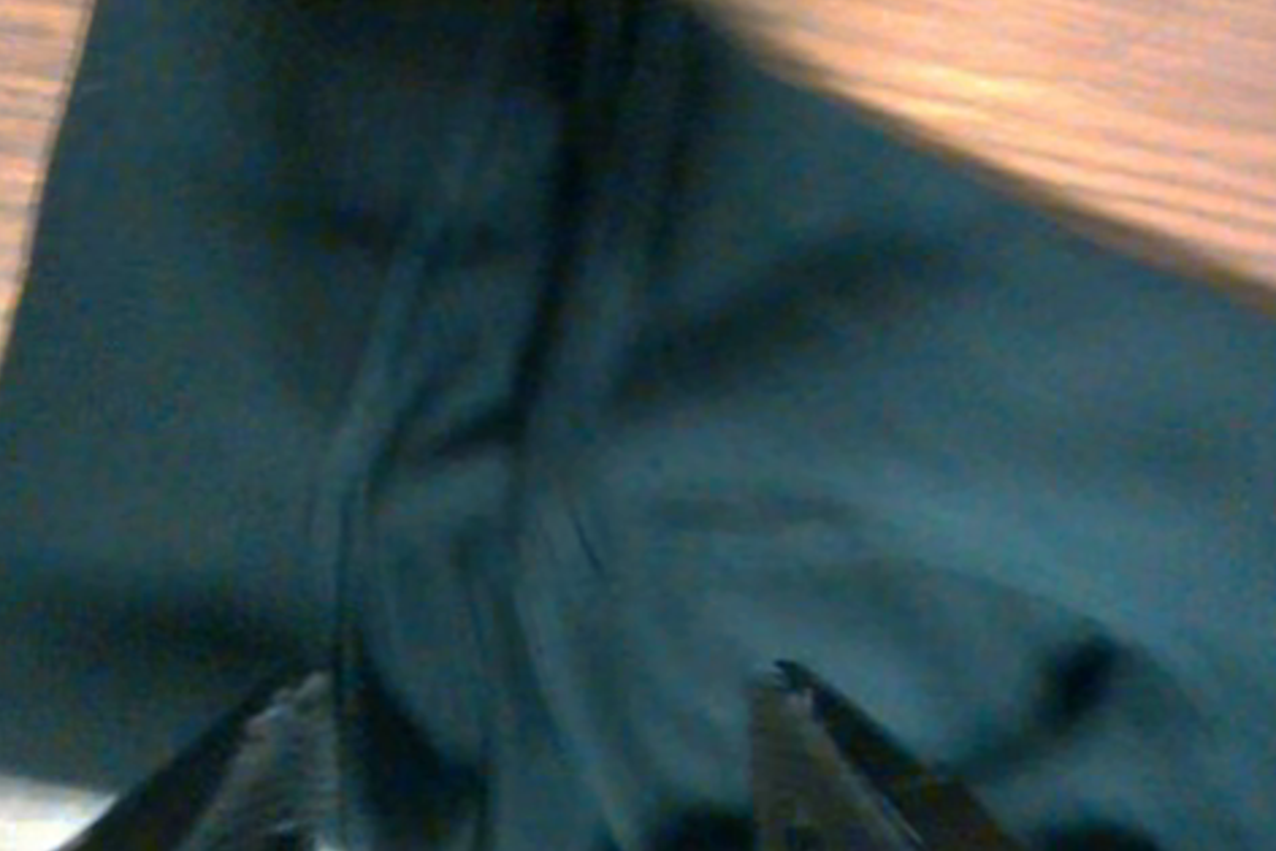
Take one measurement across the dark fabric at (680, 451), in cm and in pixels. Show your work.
True size ≈ 16.4 cm
Edges: (679, 826), (682, 7)
Apparent size = √((682 − 679)² + (826 − 7)²) = 819 px
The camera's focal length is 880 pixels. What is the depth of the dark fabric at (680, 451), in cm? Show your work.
Distance = focal length × true size / apparent size = 880 × 16.4 / 819 = 17.6 cm
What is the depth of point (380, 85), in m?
0.151
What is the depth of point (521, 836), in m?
0.181
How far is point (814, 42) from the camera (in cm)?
16.1
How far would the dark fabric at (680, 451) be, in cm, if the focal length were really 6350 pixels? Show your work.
Distance = focal length × true size / apparent size = 6350 × 16.4 / 819 = 127.2 cm
